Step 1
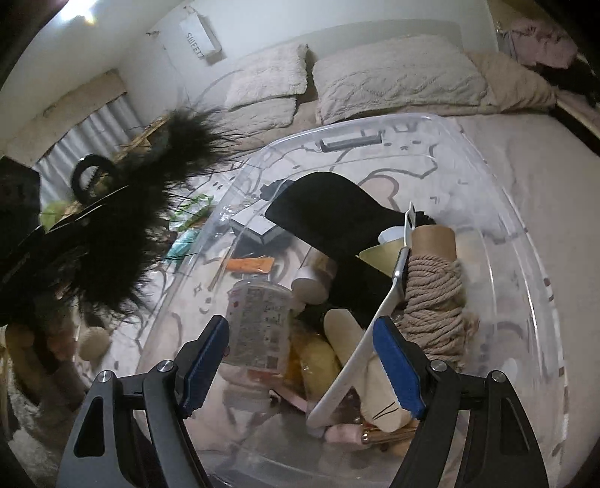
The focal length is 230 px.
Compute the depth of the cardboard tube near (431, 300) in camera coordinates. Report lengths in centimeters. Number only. 15.3
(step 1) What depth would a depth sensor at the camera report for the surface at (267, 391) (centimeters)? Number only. 18.3
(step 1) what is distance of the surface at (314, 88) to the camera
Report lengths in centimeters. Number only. 80.7
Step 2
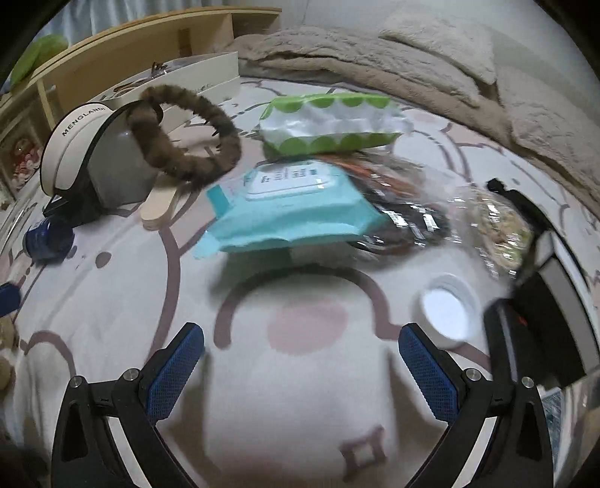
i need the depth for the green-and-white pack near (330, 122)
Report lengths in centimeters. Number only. 16.5
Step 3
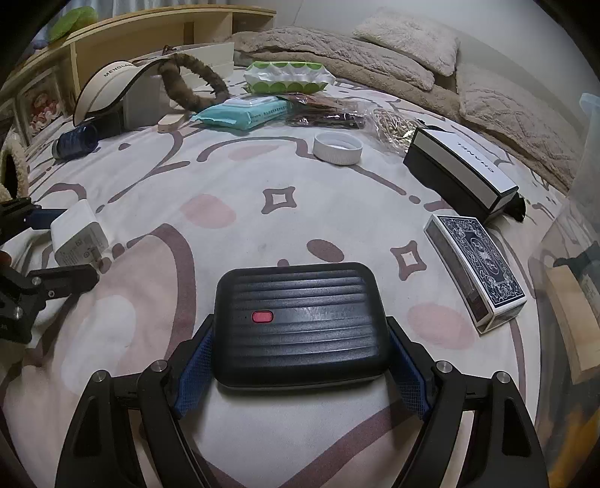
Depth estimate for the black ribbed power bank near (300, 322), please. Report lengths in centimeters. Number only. 9.0
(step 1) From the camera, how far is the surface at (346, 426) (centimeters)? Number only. 16.9
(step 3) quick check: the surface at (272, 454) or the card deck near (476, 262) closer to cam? surface at (272, 454)
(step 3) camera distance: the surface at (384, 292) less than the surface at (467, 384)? no
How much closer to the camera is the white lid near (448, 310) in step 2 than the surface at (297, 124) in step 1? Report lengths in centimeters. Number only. 63.1
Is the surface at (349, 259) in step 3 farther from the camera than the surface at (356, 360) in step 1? no
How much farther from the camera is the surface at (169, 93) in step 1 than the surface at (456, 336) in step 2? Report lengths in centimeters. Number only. 89.4
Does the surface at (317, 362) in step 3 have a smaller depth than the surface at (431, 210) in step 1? yes
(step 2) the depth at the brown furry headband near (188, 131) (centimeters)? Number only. 33.1
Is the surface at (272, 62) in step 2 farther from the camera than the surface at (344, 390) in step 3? yes
